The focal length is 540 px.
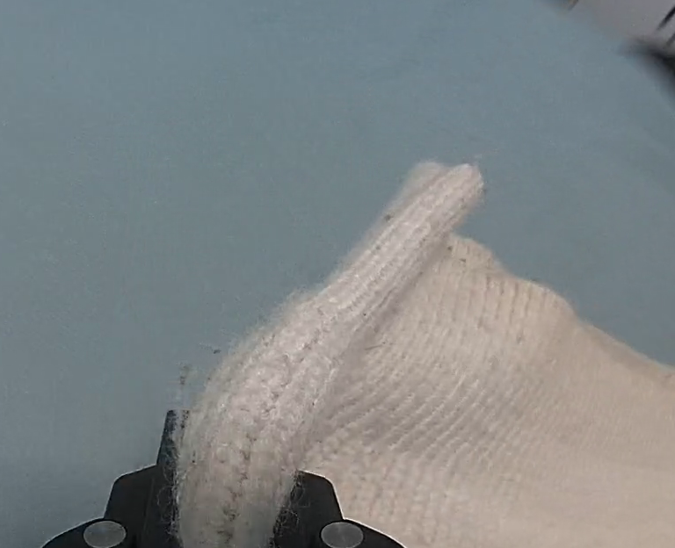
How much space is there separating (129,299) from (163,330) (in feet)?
0.056

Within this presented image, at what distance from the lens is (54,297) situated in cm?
17.4

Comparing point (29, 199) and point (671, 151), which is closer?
point (29, 199)

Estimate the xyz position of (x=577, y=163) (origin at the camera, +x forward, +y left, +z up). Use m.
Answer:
(0.402, -0.197, 0.086)

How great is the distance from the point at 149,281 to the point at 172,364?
34 mm

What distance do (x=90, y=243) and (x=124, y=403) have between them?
6.4 centimetres

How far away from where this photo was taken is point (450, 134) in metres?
0.334

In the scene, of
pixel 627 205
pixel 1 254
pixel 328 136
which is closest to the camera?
pixel 1 254

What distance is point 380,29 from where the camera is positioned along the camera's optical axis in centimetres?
37.3

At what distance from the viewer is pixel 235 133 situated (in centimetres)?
25.2

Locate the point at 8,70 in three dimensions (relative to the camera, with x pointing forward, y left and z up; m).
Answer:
(0.213, 0.153, 0.101)

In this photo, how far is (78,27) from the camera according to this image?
0.812 ft

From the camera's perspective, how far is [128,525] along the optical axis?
7.6 centimetres

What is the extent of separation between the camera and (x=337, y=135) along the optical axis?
0.284 m

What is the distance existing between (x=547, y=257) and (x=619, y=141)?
258mm

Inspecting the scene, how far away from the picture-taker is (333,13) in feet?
1.175

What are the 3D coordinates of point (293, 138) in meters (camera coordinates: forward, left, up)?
(0.268, 0.021, 0.068)

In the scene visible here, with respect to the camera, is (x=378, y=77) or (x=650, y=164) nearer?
(x=378, y=77)

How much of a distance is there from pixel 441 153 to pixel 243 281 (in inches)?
6.50

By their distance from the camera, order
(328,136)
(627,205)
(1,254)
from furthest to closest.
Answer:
1. (627,205)
2. (328,136)
3. (1,254)

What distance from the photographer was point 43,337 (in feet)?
0.539

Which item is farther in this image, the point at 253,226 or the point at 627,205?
the point at 627,205

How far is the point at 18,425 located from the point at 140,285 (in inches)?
2.71
